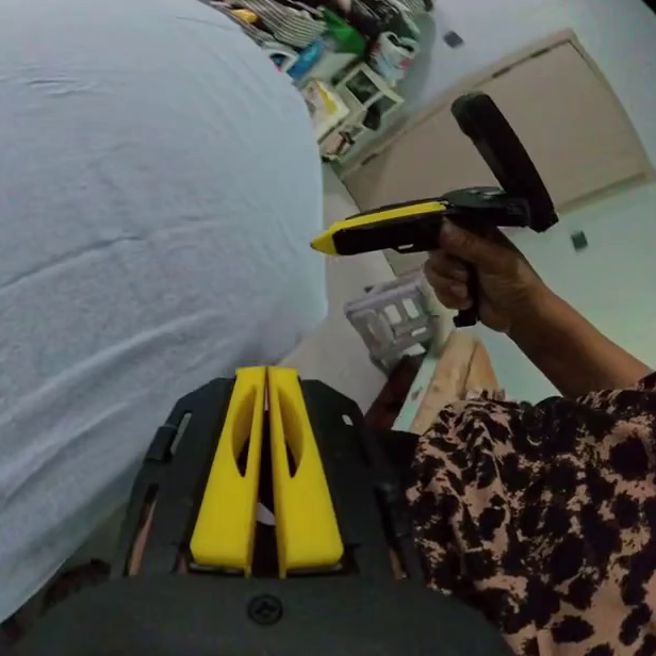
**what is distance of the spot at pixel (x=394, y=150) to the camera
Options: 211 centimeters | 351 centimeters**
211 centimeters

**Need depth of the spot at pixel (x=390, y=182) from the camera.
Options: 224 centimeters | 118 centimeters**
224 centimeters

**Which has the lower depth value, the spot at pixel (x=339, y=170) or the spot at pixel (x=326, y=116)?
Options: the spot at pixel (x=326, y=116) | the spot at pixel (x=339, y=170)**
the spot at pixel (x=326, y=116)

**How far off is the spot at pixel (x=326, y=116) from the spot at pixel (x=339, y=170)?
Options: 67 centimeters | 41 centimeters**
67 centimeters

